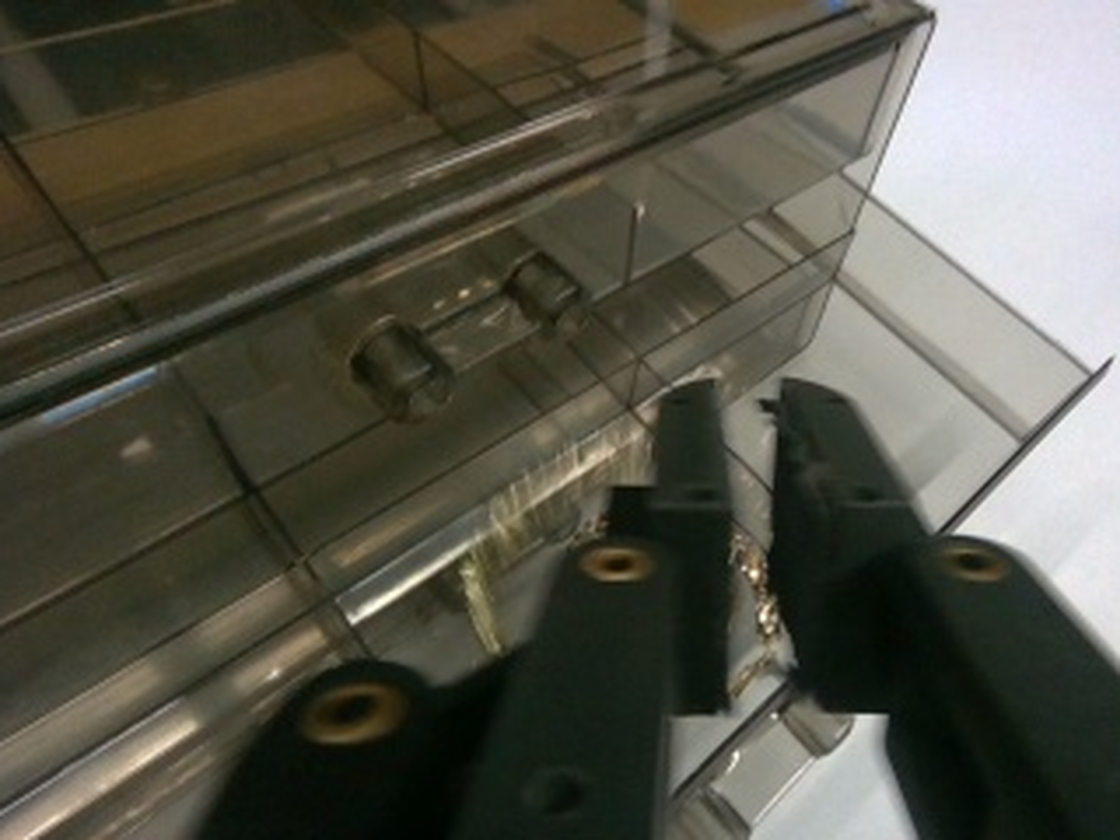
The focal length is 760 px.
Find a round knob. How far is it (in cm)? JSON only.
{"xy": [397, 358], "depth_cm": 10.3}
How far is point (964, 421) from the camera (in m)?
0.23
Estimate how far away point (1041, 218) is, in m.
0.30
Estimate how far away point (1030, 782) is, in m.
0.05
